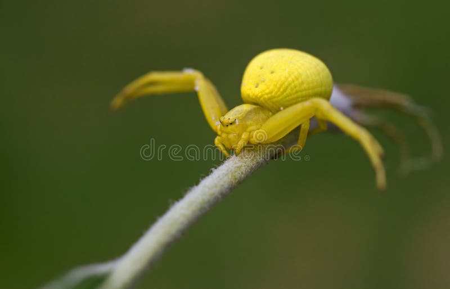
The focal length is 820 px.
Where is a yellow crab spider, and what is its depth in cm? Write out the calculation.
Position in the image: (264, 103)
Opposite edges: (125, 87), (381, 148)
Size in the image = √((381 - 125)² + (148 - 87)²) = 263 px
Real size ≈ 1.8 cm
Depth = focal length × real size / size in the image = 820 × 1.8 / 263 = 5.6 cm
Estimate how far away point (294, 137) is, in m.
0.055
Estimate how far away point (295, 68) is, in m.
0.054
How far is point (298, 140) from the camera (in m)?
0.054
